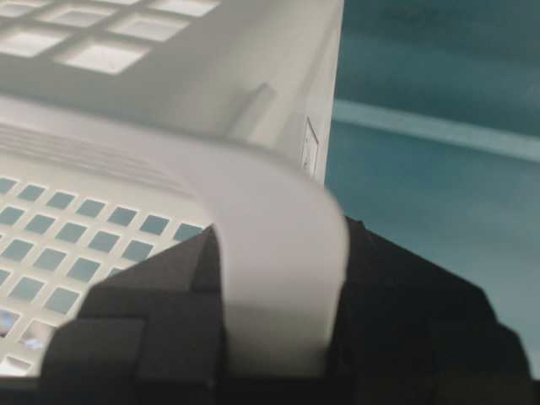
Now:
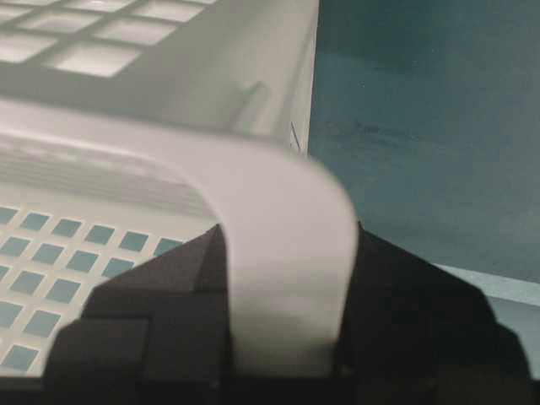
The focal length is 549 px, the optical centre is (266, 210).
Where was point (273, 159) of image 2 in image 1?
moved
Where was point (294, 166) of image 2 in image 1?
moved
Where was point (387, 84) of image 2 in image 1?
out of view
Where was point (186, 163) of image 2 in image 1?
moved
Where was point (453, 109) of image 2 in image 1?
out of view
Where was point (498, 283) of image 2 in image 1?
[528, 144]
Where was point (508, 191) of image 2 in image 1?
[539, 63]
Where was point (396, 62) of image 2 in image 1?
out of view
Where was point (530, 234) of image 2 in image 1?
out of view
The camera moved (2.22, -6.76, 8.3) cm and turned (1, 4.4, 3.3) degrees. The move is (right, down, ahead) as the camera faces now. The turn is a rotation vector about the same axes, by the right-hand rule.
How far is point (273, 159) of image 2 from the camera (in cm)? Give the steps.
Match in image 1: it moved, so can't triangulate
Depth by eye ≈ 7.7 cm
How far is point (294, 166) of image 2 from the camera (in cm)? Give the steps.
Match in image 1: it moved, so can't triangulate
Depth by eye ≈ 7.8 cm
